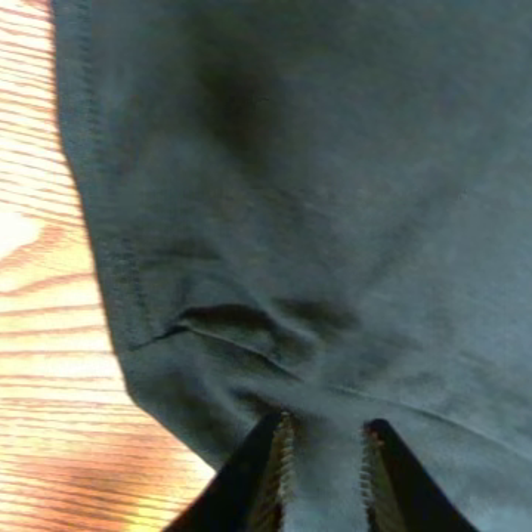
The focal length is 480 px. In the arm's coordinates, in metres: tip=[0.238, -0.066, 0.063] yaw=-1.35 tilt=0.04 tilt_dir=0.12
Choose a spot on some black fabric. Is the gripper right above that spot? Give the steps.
Black fabric: pixel (447, 192)
Where the gripper would land: (326, 279)
Gap right in the picture ~ 0.037 m
Gap up in the picture ~ 0.031 m
Picture right, in the arm's axes = (cos(yaw), sin(yaw)) = (cos(-1.35), sin(-1.35)) = (0.219, -0.976)
Picture up, in the arm's axes = (-sin(yaw), cos(yaw)) = (0.976, 0.219)
Move = gap right * picture right + gap up * picture up = 0.037 * (0.219, -0.976) + 0.031 * (0.976, 0.219) = (0.038, -0.029) m
Goal = tip + move = (0.238, -0.066) + (0.038, -0.029) = (0.276, -0.095) m
Length of the move = sqrt(0.038**2 + (-0.029)**2) = 0.048 m
Lined up (within 0.02 m)? 0.048 >= 0.02, so no
